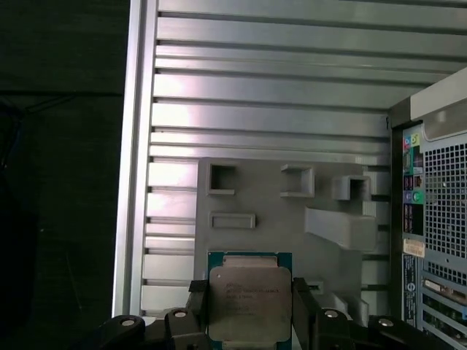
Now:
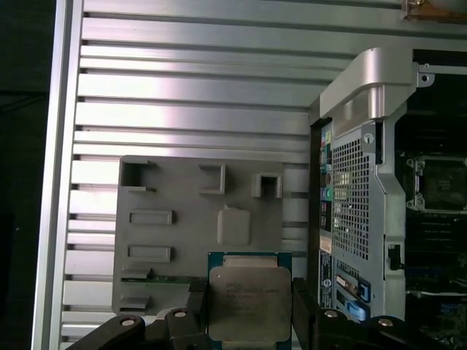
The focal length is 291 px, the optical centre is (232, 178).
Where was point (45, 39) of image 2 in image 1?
[70, 39]
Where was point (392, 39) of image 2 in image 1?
out of view
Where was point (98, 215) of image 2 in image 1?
[176, 218]
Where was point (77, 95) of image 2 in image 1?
[153, 95]
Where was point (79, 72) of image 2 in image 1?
[154, 72]
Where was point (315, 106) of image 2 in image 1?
[398, 108]
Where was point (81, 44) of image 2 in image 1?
[156, 43]
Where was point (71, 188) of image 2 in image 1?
[147, 191]
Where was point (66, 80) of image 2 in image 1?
[141, 80]
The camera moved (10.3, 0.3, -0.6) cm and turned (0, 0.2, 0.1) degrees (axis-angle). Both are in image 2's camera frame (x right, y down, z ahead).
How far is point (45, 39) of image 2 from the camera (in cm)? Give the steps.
Same point in image 1: (70, 39)
Lens distortion: small
Without the rotation = (70, 39) rotated by (0, -0.2, -0.1) degrees = (68, 39)
Disparity in x = 68 - 45 = 23 px
Pixels from centre = 68 - 232 = -164 px
Depth = (focal length · move right - pixels from centre · move ahead) / disparity = (291 · 10.3 - (-164) · (-0.6)) / 23 = (2997.3 - 98.4) / 23 = 2898.9 / 23 = 126.0 cm
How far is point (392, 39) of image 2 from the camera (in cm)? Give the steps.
Same point in image 1: out of view, so can't triangulate
Depth ≈ 41.2 cm
